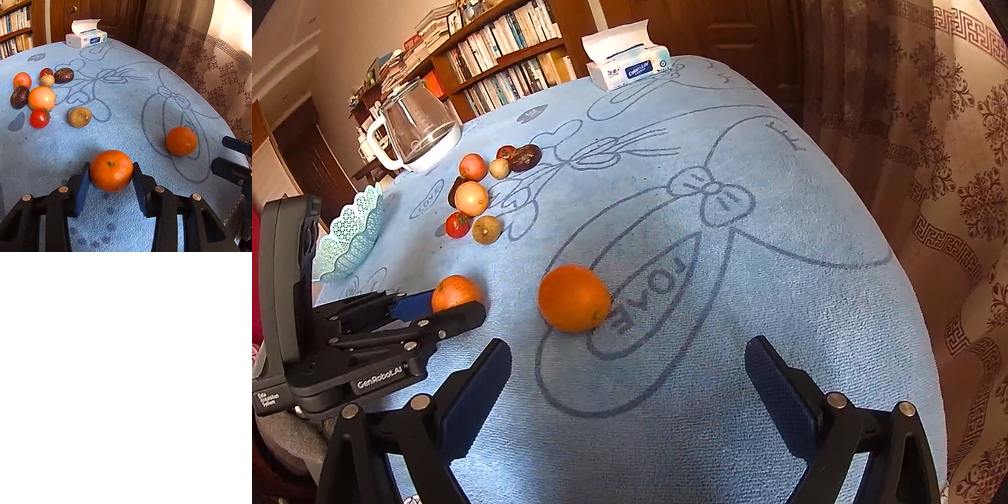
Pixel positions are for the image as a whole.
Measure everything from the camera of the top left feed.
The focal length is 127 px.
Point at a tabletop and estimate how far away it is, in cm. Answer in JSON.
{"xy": [132, 98], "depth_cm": 20.2}
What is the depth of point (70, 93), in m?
0.196
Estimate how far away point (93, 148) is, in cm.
14.2
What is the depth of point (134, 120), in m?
0.175
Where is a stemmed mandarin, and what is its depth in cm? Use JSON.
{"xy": [111, 170], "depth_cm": 9.8}
